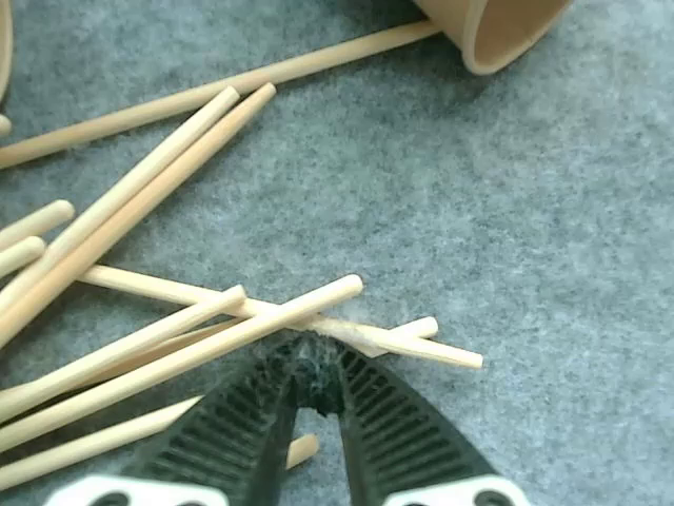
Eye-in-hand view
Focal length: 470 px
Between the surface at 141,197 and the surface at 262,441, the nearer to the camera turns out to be the surface at 262,441.
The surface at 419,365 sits 13.8 centimetres from the camera.
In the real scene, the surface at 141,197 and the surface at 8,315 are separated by 4.5 centimetres, point to point.
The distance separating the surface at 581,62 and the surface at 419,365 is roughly 11.0 centimetres.
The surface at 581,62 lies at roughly 15.4 centimetres from the camera.
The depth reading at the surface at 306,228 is 14.3 centimetres.
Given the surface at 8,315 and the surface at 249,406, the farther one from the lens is the surface at 8,315.
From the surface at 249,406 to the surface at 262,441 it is 1.1 centimetres.
